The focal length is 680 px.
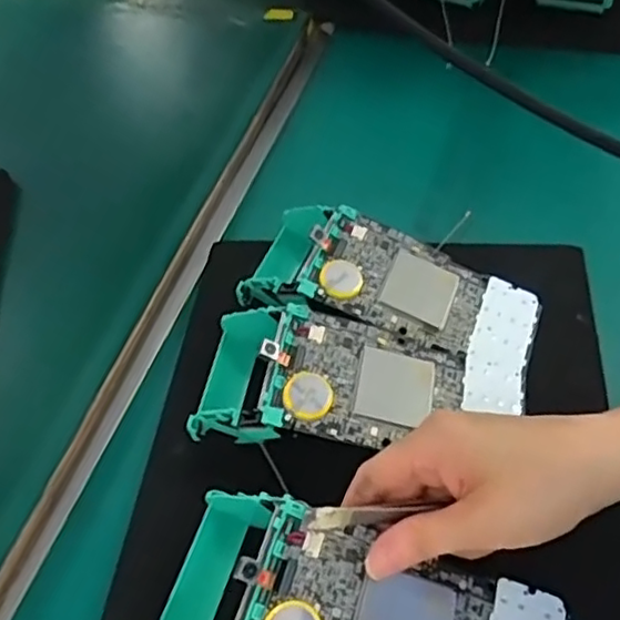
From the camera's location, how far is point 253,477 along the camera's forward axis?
1.233 feet

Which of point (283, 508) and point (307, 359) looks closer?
point (283, 508)

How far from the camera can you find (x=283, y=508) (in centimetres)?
30.6

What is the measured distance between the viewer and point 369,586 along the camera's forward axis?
29.3 cm

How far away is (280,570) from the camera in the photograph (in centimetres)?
29.4

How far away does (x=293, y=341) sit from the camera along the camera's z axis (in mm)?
359

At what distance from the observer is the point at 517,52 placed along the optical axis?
0.574 meters

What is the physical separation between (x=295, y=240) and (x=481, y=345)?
0.486ft

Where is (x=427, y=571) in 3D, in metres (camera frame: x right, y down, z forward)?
(0.052, 0.114, 0.301)

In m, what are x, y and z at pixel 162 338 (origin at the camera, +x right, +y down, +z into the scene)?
(-0.091, 0.017, 0.443)

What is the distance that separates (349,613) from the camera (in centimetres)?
29.0

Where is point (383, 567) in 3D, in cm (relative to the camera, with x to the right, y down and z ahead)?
(3.2, 10.8, 29.3)

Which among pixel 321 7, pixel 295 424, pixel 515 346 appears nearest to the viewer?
pixel 295 424

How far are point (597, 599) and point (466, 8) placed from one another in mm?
509

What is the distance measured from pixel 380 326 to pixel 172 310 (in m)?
0.152

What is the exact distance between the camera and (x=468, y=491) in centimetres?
28.6

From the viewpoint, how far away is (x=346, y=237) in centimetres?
40.0

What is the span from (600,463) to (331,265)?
0.582ft

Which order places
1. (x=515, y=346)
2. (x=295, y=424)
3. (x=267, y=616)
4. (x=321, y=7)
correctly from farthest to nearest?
(x=321, y=7), (x=515, y=346), (x=295, y=424), (x=267, y=616)

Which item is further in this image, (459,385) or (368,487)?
(459,385)

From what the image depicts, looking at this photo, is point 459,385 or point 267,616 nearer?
point 267,616

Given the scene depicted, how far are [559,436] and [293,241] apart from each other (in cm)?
23.3

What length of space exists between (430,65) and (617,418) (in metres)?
0.416
